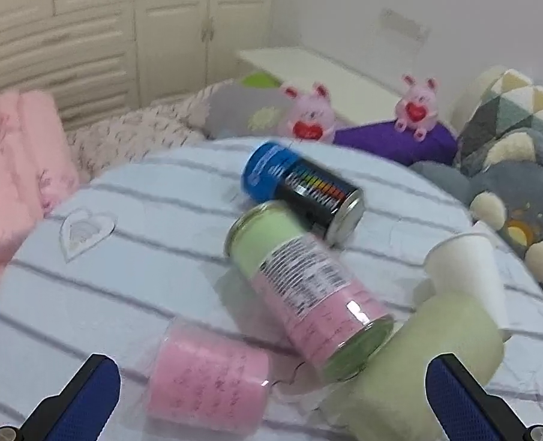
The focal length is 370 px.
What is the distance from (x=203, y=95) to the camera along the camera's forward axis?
1550 mm

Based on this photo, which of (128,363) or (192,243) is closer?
(128,363)

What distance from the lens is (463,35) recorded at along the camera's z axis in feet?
3.392

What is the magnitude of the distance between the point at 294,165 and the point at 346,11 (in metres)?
1.463

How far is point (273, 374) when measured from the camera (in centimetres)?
24.8

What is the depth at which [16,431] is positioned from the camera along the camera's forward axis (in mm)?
59

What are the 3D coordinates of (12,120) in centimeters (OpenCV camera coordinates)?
(-81.3, -33.3, 93.4)

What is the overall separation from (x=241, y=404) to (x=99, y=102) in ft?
6.185

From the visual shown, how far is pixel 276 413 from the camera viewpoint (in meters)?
0.225

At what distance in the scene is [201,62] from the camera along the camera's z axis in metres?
1.895

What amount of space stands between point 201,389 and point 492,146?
907 mm

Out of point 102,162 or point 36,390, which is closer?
point 36,390

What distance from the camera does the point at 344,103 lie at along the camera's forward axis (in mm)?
1255

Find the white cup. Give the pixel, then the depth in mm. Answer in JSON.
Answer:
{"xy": [465, 270], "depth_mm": 265}

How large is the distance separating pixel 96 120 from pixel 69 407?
6.469 feet

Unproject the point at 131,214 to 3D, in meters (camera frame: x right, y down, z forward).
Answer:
(-0.142, -0.008, 0.358)

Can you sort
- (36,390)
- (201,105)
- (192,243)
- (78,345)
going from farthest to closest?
(201,105) > (192,243) > (78,345) > (36,390)

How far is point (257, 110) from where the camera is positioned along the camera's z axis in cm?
120.7
